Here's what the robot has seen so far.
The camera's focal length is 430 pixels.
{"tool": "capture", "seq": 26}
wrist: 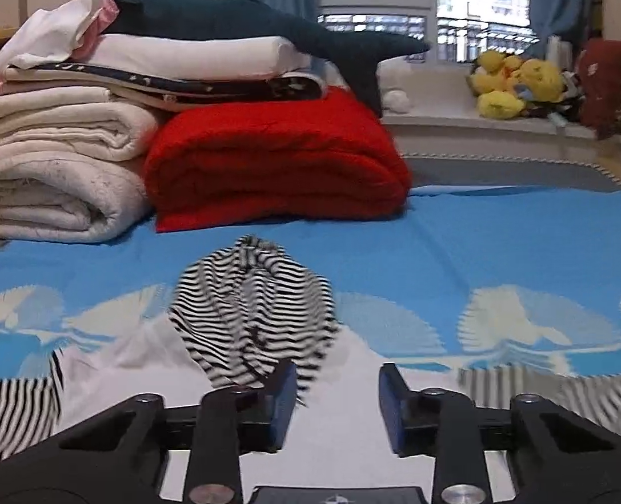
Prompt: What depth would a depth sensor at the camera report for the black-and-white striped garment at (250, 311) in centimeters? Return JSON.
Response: {"estimate_cm": 61.6}

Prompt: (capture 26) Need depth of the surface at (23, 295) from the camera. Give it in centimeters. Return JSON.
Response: {"estimate_cm": 70.1}

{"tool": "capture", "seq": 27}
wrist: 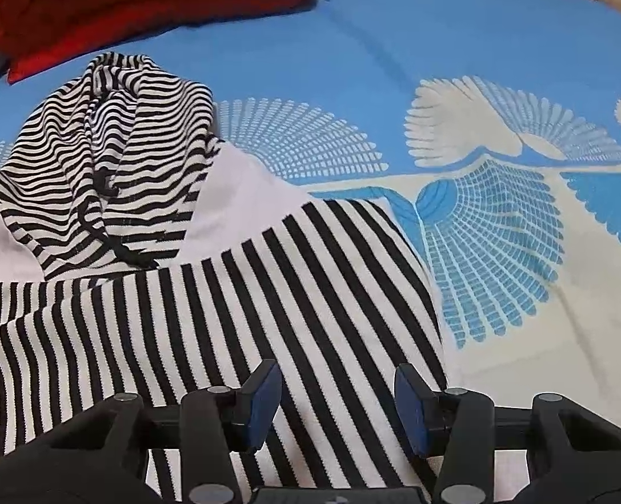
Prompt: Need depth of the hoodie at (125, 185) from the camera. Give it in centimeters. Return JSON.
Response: {"estimate_cm": 34.8}

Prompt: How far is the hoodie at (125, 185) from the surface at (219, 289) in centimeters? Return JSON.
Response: {"estimate_cm": 15.7}

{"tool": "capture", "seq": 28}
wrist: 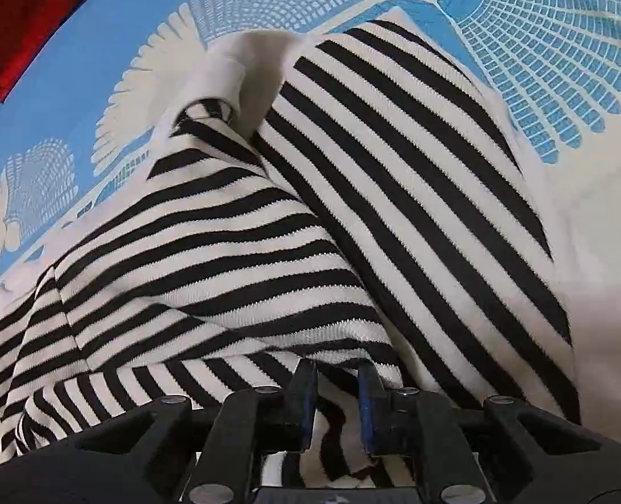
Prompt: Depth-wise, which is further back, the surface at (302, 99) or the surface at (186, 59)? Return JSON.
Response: {"estimate": "surface at (186, 59)"}

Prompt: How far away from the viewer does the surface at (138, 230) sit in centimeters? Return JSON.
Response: {"estimate_cm": 18.9}

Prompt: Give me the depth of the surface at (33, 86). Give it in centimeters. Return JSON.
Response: {"estimate_cm": 49.1}

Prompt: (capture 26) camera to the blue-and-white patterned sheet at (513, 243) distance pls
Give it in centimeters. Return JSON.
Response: {"estimate_cm": 78.4}

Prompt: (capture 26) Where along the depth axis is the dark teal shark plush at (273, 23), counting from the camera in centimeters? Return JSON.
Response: {"estimate_cm": 92.4}

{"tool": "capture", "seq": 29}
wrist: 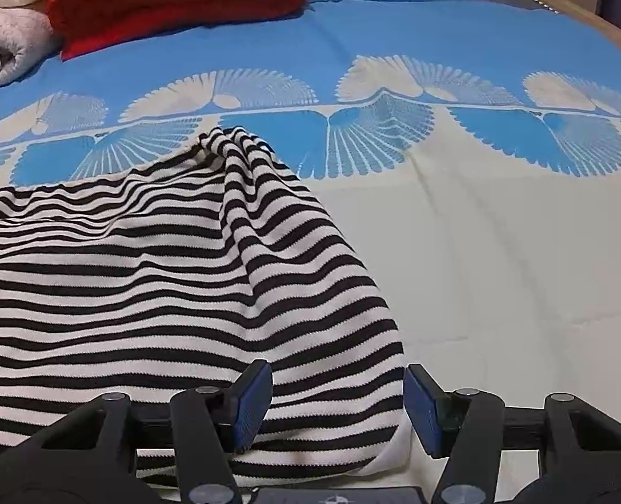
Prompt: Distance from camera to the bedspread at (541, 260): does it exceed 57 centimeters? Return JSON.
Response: {"estimate": false}

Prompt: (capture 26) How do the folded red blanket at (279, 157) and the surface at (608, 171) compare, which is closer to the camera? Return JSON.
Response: {"estimate": "folded red blanket at (279, 157)"}

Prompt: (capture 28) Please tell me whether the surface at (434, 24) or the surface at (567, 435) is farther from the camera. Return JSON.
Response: {"estimate": "surface at (434, 24)"}

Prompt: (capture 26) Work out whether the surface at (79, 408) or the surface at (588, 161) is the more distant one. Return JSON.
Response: {"estimate": "surface at (588, 161)"}

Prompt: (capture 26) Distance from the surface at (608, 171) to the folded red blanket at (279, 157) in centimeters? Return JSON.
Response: {"estimate_cm": 117.3}

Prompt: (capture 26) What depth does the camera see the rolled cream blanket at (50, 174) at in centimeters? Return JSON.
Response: {"estimate_cm": 84.7}

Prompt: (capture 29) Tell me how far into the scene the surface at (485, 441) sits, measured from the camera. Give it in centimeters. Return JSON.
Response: {"estimate_cm": 6.9}

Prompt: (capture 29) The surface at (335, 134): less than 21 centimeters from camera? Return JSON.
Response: {"estimate": false}

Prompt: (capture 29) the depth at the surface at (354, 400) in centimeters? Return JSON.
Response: {"estimate_cm": 21.5}

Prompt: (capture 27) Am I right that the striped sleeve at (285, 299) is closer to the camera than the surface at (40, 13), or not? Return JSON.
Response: {"estimate": true}

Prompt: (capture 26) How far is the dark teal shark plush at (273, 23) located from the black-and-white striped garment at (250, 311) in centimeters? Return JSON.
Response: {"estimate_cm": 70.8}

